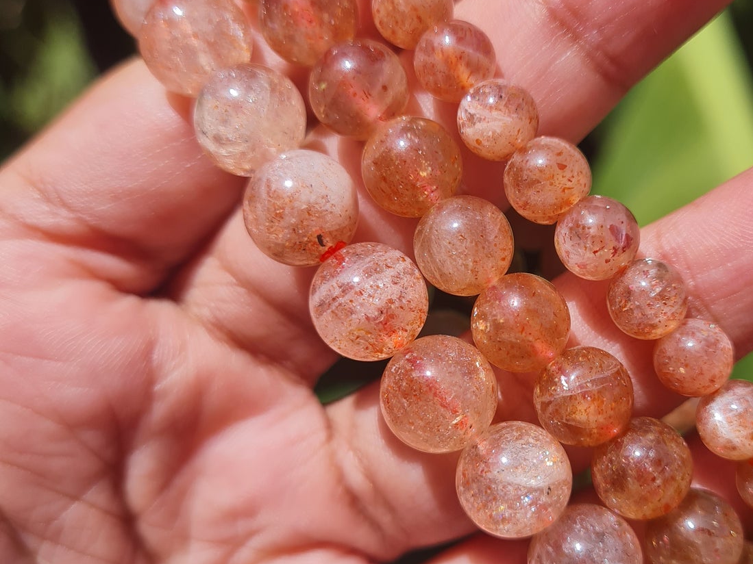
Query: What depth does the camera see the peach colored bead located at (368, 301) at (inches)?
Result: I'd say 4.3 inches.
Query: Can you estimate how wide the peach colored bead located at (368, 301) actually is (inches)?
Result: 0.5 inches or so.
